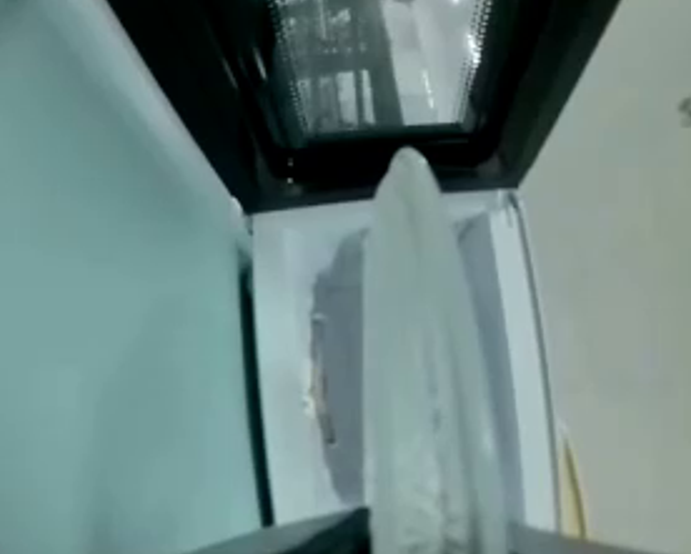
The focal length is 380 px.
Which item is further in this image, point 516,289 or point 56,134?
point 516,289

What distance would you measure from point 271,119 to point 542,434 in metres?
0.327

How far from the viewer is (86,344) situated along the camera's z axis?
151 mm

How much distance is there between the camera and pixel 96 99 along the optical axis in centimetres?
17.1

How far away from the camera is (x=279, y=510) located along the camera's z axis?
0.909ft

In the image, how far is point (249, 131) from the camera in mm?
246

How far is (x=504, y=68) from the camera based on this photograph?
0.211m

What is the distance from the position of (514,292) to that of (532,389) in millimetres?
87

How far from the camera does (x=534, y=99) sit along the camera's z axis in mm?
217

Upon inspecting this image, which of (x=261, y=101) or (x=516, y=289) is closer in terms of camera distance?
(x=261, y=101)

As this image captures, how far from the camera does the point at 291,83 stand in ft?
0.744

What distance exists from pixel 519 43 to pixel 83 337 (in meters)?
0.272

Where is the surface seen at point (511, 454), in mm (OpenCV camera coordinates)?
(142, 151, 283)

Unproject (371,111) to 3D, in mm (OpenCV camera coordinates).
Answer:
(18, -117, 260)

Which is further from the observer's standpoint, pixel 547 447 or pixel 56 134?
pixel 547 447

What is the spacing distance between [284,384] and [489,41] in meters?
0.286

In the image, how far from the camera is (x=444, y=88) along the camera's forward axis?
0.241 meters

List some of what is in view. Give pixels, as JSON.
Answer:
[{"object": "plate", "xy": [434, 537]}]
